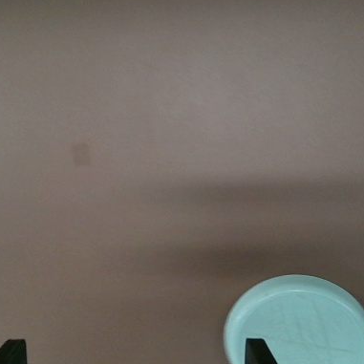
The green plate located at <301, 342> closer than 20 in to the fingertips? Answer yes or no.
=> Yes
